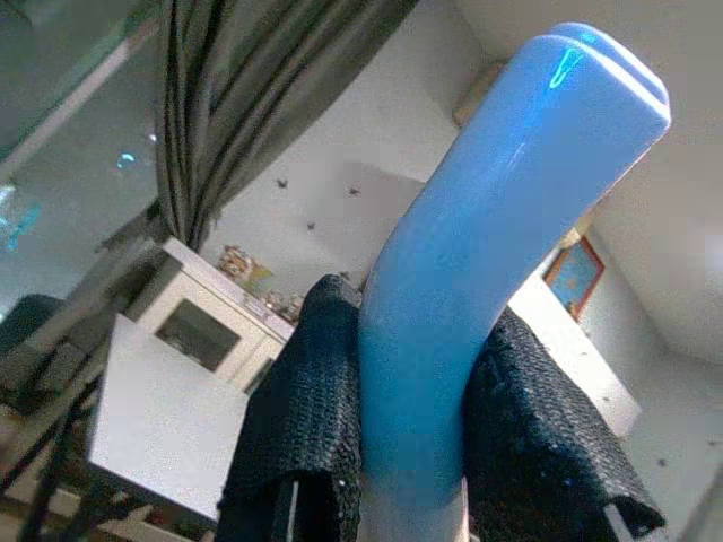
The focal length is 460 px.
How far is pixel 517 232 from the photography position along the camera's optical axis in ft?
0.214

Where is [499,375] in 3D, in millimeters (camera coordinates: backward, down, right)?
(-64, 15, 20)

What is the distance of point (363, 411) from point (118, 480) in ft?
1.775

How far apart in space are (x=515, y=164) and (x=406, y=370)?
0.034 meters

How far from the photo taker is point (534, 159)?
6.3 centimetres

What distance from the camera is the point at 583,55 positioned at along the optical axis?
6.2 centimetres

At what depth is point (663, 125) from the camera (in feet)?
0.211

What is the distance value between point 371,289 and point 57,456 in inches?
39.30

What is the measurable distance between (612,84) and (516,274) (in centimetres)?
2.9

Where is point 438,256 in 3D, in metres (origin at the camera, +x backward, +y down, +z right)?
(-0.066, -0.001, 0.011)

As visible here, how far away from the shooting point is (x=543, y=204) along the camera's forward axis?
6.5 cm

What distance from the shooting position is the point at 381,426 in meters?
0.071

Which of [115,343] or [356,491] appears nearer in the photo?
[356,491]

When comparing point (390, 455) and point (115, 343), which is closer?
point (390, 455)

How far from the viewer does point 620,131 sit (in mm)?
64

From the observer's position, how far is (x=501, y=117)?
0.065m

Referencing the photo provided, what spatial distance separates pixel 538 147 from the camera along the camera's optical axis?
0.207 feet

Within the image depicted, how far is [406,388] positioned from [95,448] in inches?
22.35

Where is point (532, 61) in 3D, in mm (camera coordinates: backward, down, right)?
(-65, -29, 24)

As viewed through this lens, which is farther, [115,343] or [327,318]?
[115,343]
